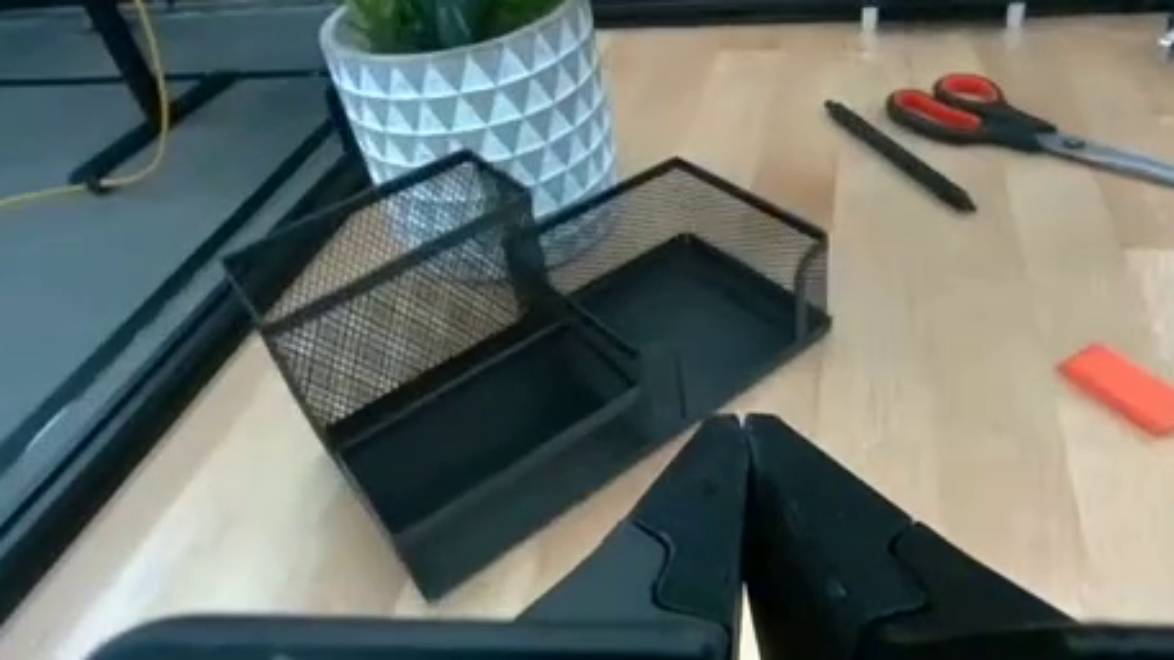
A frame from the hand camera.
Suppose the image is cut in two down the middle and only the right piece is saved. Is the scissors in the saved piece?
yes
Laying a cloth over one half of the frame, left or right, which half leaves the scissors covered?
right
